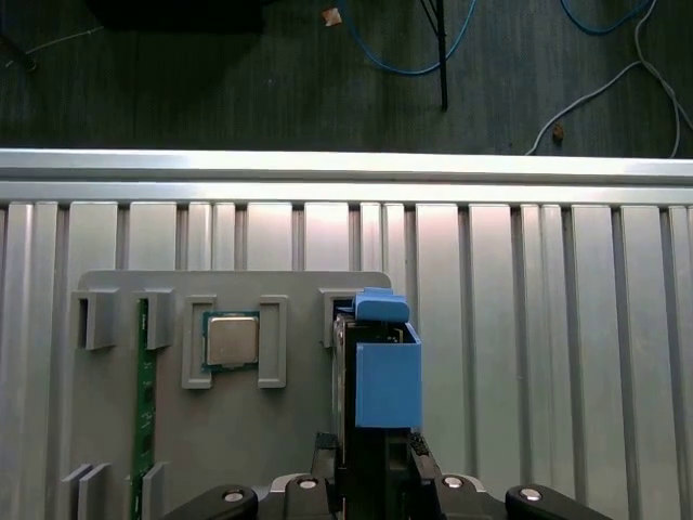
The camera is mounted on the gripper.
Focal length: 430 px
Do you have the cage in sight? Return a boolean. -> false
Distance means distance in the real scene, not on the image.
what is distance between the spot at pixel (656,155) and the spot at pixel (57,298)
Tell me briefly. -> My estimate is 148.8 cm.
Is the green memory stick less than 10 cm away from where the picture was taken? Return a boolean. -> false
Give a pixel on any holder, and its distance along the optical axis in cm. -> (291,433), 27.9 cm
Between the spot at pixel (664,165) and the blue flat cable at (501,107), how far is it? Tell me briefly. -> I can't spot any blue flat cable.
